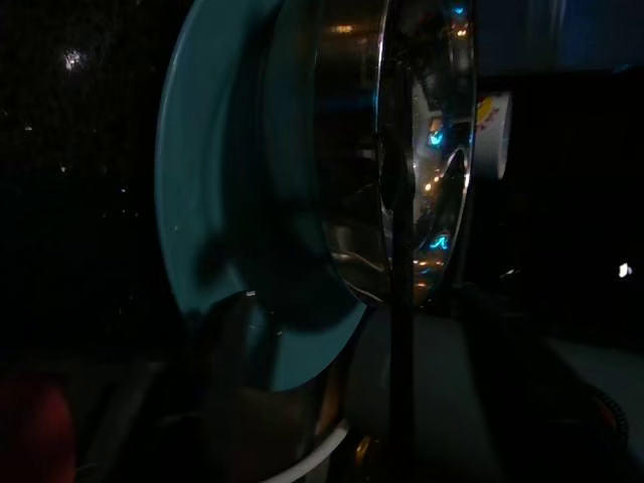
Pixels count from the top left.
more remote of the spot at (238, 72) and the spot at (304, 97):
spot at (238, 72)
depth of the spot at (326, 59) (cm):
11.0
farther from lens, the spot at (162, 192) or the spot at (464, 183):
spot at (464, 183)
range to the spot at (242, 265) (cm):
16.4
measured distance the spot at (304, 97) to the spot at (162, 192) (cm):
5.0
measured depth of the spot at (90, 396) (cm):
12.8
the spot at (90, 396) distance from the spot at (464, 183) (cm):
20.5
